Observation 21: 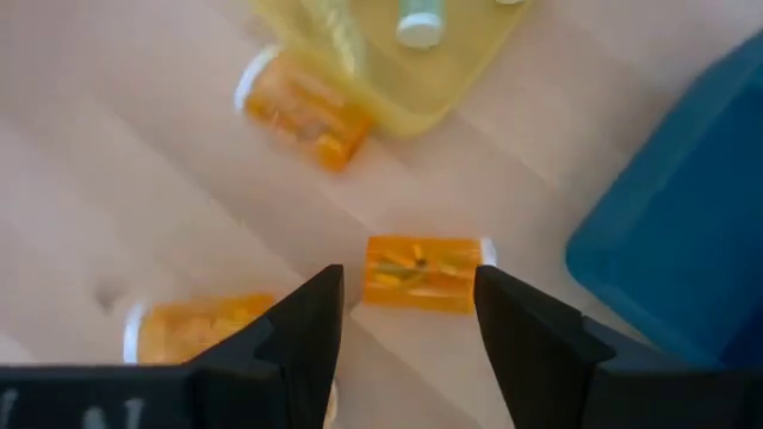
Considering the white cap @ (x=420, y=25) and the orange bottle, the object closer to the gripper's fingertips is the orange bottle.
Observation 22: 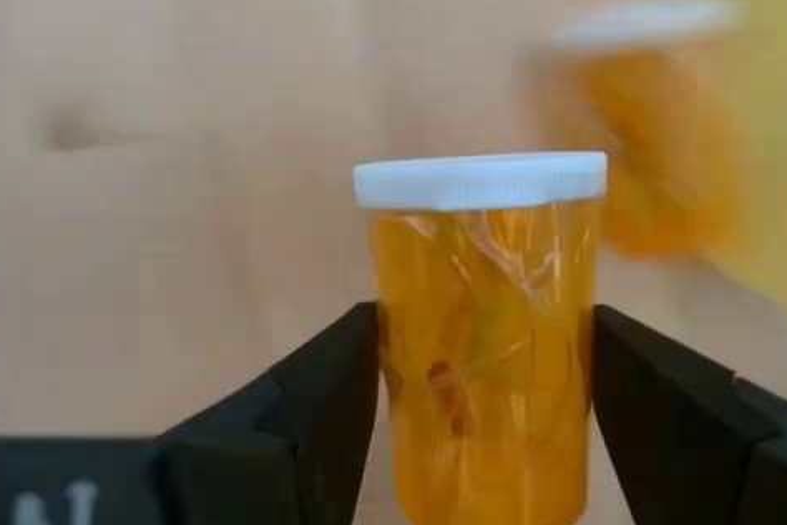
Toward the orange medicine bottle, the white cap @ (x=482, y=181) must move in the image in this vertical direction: down.
